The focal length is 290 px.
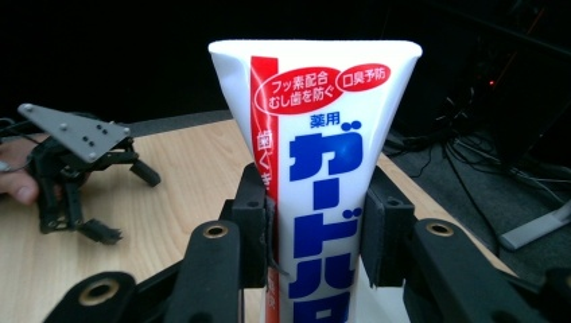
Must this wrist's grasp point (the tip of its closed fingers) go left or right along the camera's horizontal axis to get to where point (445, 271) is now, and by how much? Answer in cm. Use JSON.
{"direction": "right", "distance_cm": 2.2}

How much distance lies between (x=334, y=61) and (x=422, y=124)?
175.5cm

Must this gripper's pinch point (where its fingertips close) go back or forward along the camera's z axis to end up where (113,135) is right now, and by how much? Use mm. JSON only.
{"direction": "forward", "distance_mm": 198}

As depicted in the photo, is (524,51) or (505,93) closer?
(524,51)

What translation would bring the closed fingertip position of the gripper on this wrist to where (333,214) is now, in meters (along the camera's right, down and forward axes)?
(0.005, 0.007, -0.029)

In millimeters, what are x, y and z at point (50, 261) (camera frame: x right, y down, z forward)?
(-254, 108, 315)

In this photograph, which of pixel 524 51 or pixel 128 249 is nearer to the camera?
pixel 128 249

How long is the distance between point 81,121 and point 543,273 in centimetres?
162.4

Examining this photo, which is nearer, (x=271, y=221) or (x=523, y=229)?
(x=271, y=221)

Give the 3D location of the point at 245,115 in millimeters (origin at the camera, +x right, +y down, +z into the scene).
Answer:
(-10, -12, 76)

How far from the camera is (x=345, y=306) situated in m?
0.094

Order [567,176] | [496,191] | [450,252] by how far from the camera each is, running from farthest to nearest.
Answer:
[567,176] > [496,191] > [450,252]

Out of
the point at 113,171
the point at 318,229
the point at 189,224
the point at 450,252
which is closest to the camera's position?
the point at 450,252

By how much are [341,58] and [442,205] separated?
1.565m

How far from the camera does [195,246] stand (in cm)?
6.3

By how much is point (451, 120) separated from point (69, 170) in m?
1.861

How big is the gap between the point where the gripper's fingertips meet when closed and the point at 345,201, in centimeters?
3.1

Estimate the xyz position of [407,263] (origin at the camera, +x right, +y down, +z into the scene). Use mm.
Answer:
(31, 26, 74)

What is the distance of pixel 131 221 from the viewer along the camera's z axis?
0.364 metres

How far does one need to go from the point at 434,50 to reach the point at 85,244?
1611mm

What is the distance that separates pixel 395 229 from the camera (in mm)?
74

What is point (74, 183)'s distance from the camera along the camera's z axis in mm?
315

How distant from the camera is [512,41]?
85.5cm

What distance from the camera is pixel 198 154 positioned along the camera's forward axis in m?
0.469

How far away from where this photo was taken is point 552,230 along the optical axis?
1.343 metres

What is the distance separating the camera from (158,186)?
410mm

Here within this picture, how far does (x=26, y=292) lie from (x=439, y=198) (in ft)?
5.095
